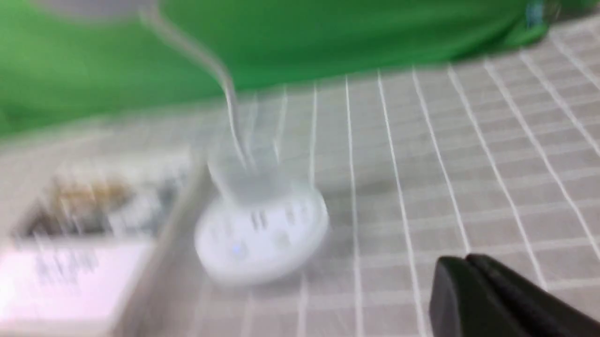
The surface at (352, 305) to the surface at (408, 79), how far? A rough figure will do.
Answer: 14 inches or so.
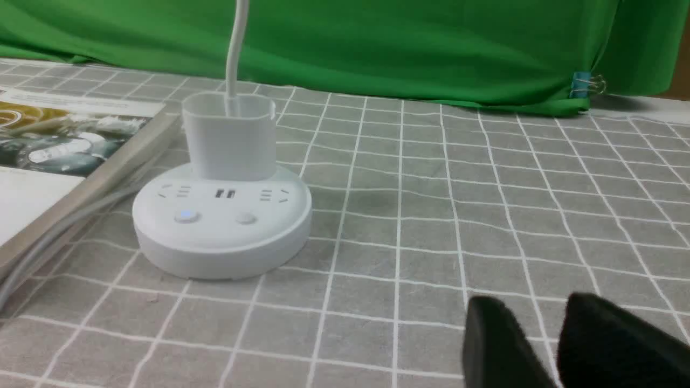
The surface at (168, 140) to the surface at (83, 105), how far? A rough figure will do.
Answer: 3 inches or so.
